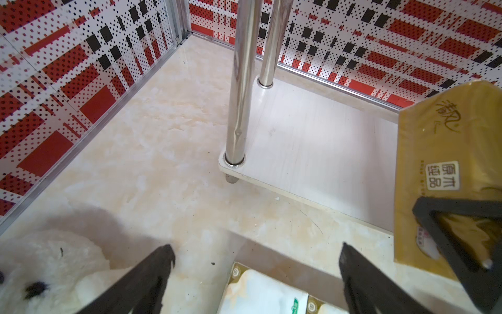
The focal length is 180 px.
Question: left or right for the white plush toy
Answer: Left.

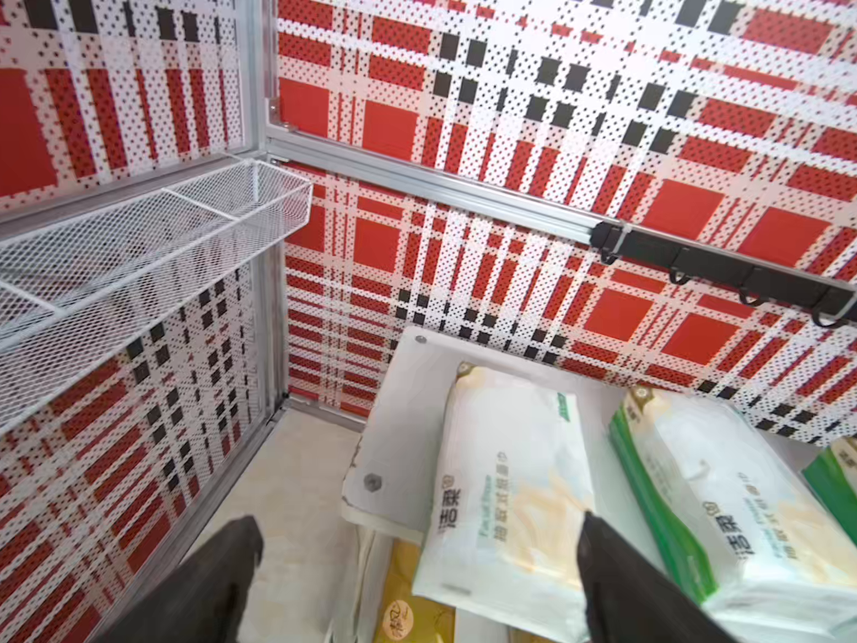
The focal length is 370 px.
Question: left or right for the white pack near <512, 490>
Answer: Right.

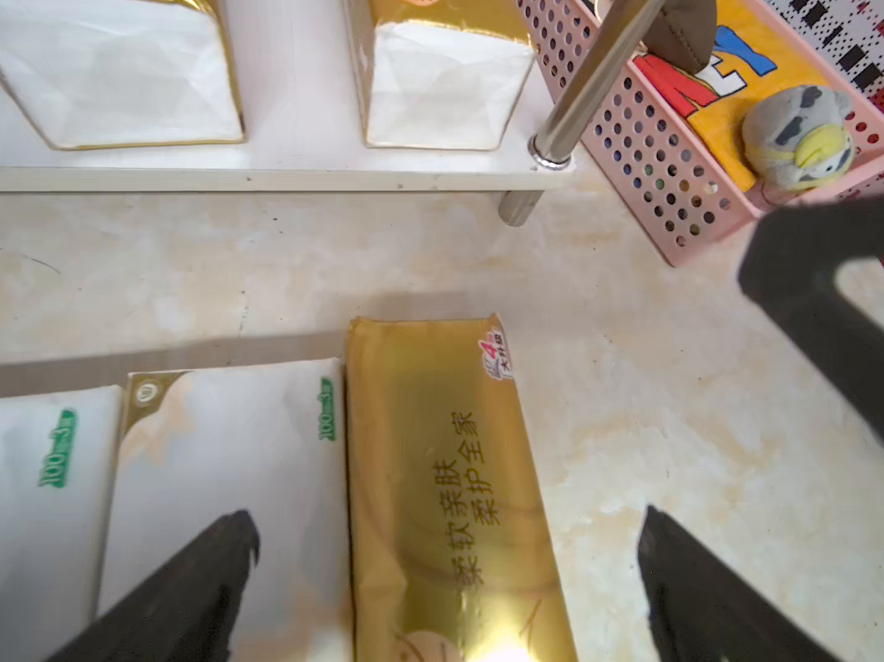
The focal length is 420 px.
Question: left or right for the pink basket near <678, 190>
Answer: Right.

